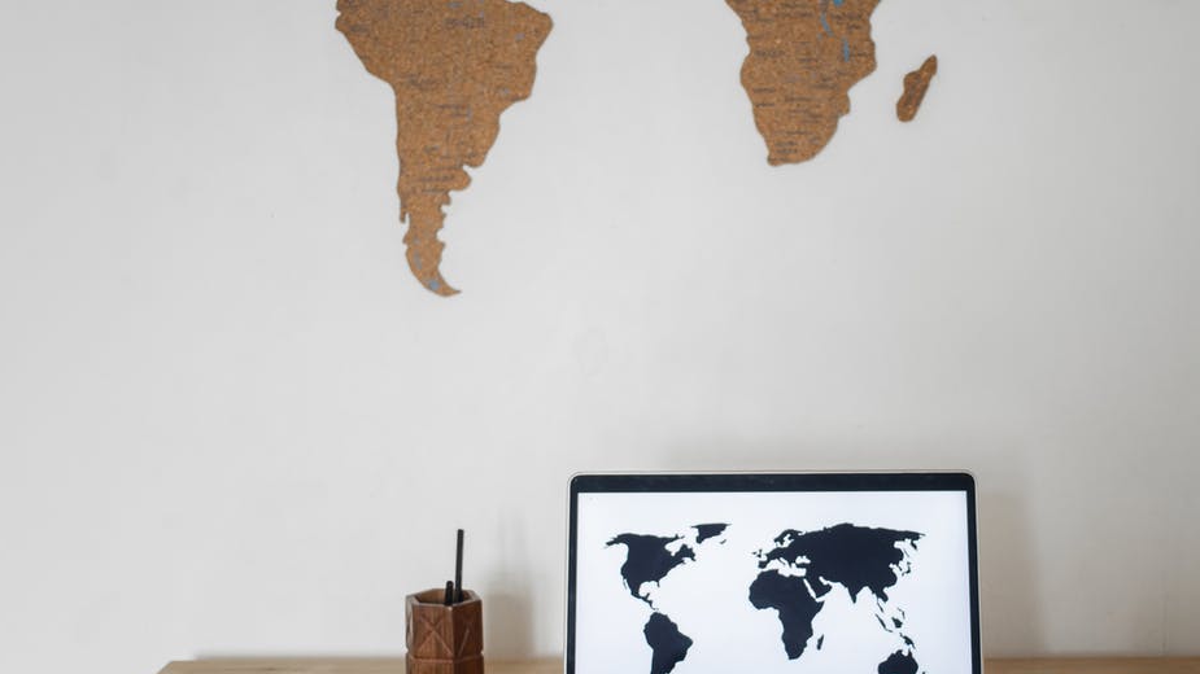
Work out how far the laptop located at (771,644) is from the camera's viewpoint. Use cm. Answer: 129.2 centimetres
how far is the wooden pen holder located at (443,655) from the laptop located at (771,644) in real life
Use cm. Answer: 29.3 centimetres
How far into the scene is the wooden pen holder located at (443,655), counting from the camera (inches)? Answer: 53.1 inches
